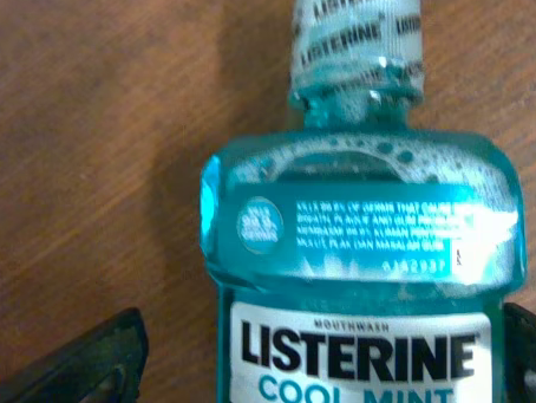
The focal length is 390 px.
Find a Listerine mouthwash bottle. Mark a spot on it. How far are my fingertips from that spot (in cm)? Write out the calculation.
Where the fingertips would meet: at (319, 326), depth ~ 9.5 cm
Listerine mouthwash bottle: at (363, 220), depth ~ 7.6 cm
Forward = object depth - fingertip depth = 7.6 - 9.5 = -1.9 cm
Right of the fingertips ~ 0.9 cm
Down from the fingertips ~ -2.8 cm
Total distance = sqrt(forward**2 + right**2 + down**2) = sqrt((-1.9)**2 + 0.9**2 + (-2.8)**2) = 3.5 cm
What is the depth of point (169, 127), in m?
0.128
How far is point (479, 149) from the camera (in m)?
0.079
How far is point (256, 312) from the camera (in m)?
0.083
